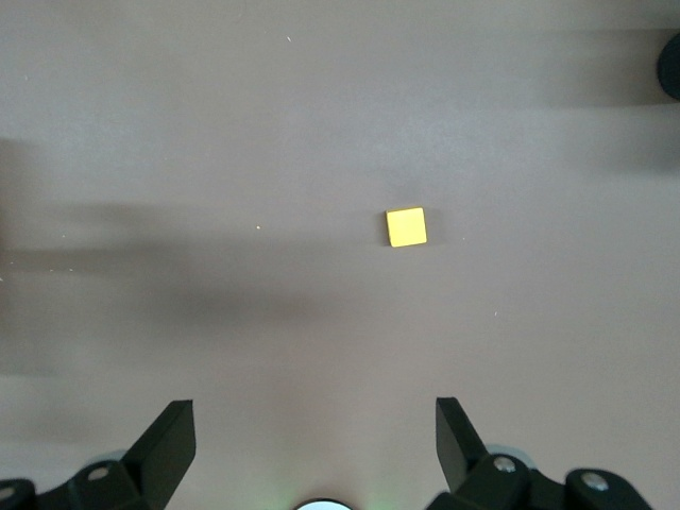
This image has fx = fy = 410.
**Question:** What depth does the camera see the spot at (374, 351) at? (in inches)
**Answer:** 26.1 in

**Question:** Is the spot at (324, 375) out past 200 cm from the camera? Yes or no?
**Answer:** no

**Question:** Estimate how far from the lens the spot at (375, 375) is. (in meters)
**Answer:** 0.670 m

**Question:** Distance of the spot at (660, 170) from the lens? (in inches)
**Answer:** 23.2 in

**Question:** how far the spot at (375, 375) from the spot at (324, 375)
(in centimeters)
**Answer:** 8.3 cm

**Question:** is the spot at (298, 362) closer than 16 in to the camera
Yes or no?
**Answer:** no

